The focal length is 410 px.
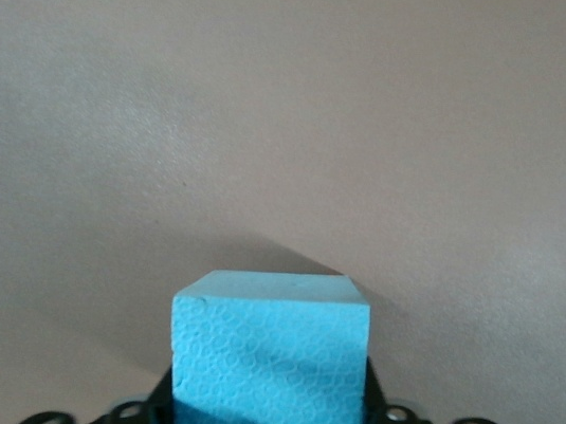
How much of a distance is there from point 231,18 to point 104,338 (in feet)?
0.499

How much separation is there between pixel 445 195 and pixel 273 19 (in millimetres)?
107

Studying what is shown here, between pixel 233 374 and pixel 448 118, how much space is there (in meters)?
0.138

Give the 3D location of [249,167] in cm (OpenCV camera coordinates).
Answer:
(-1.5, -1.9, 18.2)

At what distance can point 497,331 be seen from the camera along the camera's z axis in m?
0.177

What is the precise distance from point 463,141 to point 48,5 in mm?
190

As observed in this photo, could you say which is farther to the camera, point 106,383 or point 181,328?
point 106,383

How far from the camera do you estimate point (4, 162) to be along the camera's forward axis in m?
0.185

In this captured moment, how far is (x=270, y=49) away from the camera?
0.182 m

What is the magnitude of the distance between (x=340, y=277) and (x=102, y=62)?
0.139 m

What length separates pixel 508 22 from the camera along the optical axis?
178 millimetres

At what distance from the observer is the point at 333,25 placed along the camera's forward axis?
0.181m

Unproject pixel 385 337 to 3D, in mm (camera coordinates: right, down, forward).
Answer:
(46, 56, 179)

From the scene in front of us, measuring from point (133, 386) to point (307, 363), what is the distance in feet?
0.336

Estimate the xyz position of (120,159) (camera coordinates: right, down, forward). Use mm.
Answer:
(-71, -23, 183)

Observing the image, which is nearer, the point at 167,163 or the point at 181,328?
the point at 181,328

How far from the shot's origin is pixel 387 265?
0.588 feet

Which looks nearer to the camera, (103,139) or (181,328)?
(181,328)

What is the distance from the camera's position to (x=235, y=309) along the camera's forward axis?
0.398 feet

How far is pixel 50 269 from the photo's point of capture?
184mm

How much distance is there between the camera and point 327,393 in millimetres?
121
